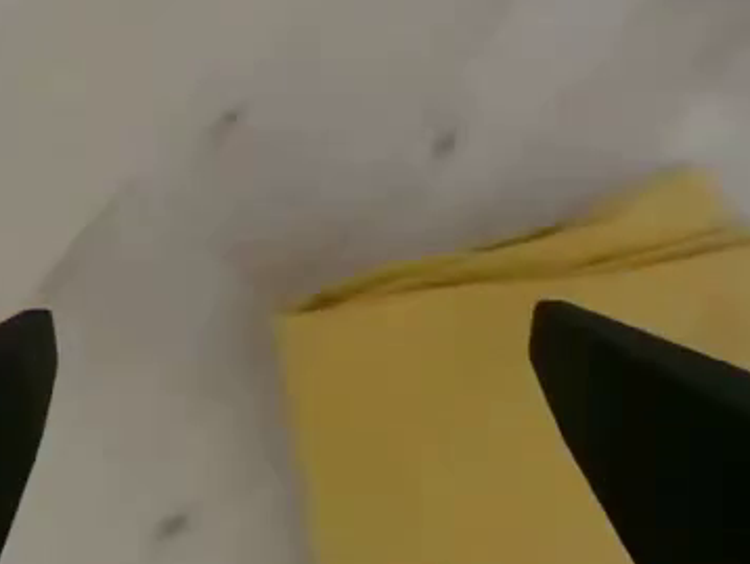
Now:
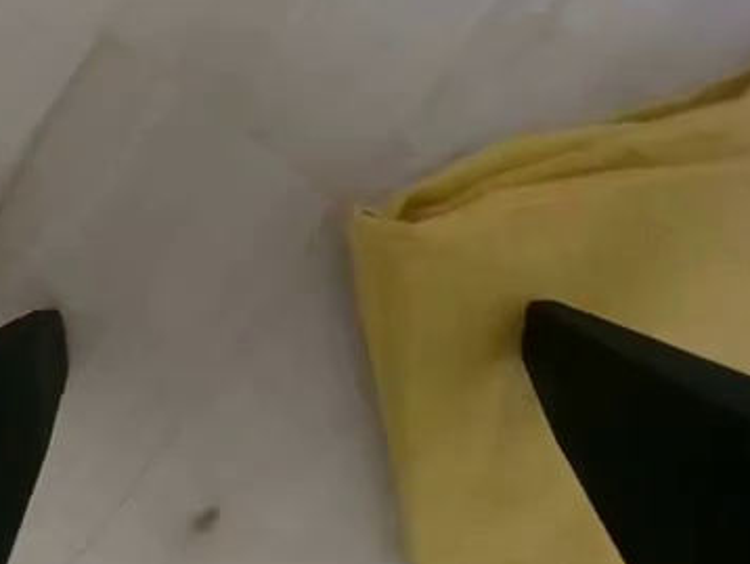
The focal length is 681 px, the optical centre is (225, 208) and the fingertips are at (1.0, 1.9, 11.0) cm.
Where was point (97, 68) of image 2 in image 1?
[107, 216]
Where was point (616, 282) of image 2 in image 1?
[461, 361]
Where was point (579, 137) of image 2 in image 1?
[439, 258]
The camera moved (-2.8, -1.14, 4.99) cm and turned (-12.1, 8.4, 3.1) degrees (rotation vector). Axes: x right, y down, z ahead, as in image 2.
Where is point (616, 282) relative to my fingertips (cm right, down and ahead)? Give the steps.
Match in image 1: (461, 361)
Lens distortion: small
With the camera's turn undone = (461, 361) rotated by (12.1, -8.4, -3.1) degrees = (353, 202)
Shift in x = 353 - 616 = -263 px
Pixels from centre = 353 - 225 = 128 px
Depth = (focal length * move right - pixels from centre * move ahead) / shift = (681 * (-2.8) - 128 * 4.99) / (-263) = (-1906.8 - 638.72) / (-263) = -2545.52 / (-263) = 9.7 cm
Right of the camera = (x - centre x) * depth / focal length = (616 - 225) * 9.7 / 681 = 5.6 cm
Down from the camera = (y - centre y) * depth / focal length = (282 - 208) * 9.7 / 681 = 1.1 cm
Offset = (right, down, depth) - fingertips = (5.6, 1.1, 9.7) - (1.0, 1.9, 11.0) = (4.6, -0.8, -1.3) cm
Between the fingers? maybe
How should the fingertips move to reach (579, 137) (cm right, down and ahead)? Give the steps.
Match in image 1: (439, 258)
Lens distortion: small
With the camera's turn undone = (439, 258) rotated by (12.1, -8.4, -3.1) degrees = (333, 105)
Shift in x = 333 - 579 = -246 px
Pixels from centre = 333 - 225 = 108 px
Depth = (focal length * move right - pixels from centre * move ahead) / shift = (681 * (-2.8) - 108 * 4.99) / (-246) = (-1906.8 - 538.92) / (-246) = -2445.72 / (-246) = 9.9 cm
Right of the camera = (x - centre x) * depth / focal length = (579 - 225) * 9.9 / 681 = 5.1 cm
Down from the camera = (y - centre y) * depth / focal length = (137 - 208) * 9.9 / 681 = -1.0 cm
Offset = (right, down, depth) - fingertips = (5.1, -1.0, 9.9) - (1.0, 1.9, 11.0) = (4.1, -2.9, -1.1) cm
Between the fingers? no
